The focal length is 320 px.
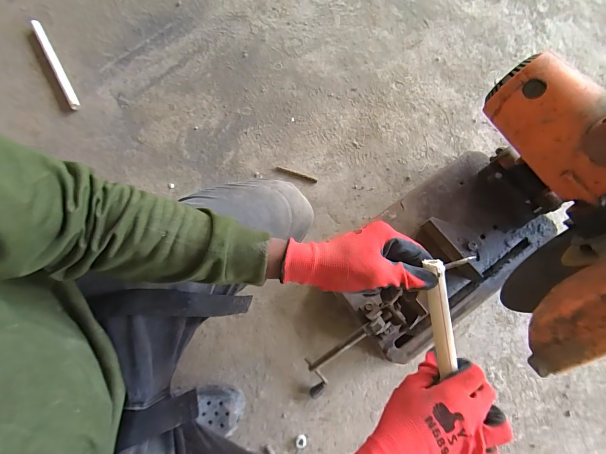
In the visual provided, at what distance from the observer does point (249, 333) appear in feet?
2.35

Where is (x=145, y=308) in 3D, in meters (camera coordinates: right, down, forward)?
(-0.191, 0.098, 0.398)

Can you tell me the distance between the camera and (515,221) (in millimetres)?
641

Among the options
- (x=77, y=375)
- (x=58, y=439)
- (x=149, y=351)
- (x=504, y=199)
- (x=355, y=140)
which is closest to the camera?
(x=58, y=439)

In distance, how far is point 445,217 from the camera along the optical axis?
680 mm

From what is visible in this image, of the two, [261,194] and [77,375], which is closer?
[77,375]

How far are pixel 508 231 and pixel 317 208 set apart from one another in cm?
41.2

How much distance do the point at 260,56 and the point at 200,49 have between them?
172 millimetres

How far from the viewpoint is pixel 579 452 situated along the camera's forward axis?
63.9 cm

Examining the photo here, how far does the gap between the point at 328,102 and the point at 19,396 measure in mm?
785

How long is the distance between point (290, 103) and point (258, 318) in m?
0.54

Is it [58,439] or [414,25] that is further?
[414,25]

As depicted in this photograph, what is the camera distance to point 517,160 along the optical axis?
23.17 inches

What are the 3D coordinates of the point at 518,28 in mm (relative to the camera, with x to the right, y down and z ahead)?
(626, -577, 882)

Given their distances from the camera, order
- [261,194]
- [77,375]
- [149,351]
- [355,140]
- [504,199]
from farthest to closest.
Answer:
[355,140], [504,199], [261,194], [149,351], [77,375]

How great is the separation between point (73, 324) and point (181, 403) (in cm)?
15.6

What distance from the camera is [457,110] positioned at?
801 mm

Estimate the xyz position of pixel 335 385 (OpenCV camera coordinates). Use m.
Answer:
(0.070, 0.331, 0.684)

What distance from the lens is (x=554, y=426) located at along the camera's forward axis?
649 millimetres

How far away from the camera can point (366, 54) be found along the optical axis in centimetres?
85.0

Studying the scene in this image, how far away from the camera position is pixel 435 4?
87.6 cm

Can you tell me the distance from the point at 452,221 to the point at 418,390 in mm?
427

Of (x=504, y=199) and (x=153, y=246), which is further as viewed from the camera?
(x=504, y=199)
